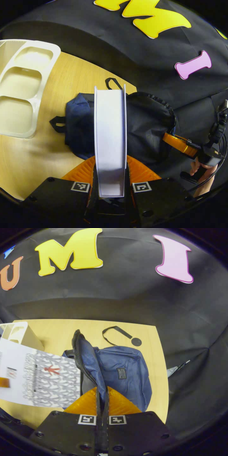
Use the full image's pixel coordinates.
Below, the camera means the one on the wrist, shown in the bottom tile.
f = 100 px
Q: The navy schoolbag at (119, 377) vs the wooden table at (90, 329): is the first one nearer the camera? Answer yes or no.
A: yes
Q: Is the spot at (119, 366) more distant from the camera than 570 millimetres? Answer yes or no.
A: no
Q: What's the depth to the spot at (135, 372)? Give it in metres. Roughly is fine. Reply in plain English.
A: Relative to the camera, the spot at (135, 372) sits at a depth of 0.39 metres.
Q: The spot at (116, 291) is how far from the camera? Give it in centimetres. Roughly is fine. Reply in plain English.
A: The spot at (116, 291) sits 44 centimetres from the camera.
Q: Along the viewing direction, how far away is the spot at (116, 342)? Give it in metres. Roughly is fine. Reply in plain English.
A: Relative to the camera, the spot at (116, 342) sits at a depth of 0.53 metres.
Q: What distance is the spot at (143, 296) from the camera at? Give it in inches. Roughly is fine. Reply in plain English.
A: The estimated depth of the spot at (143, 296) from the camera is 18 inches.
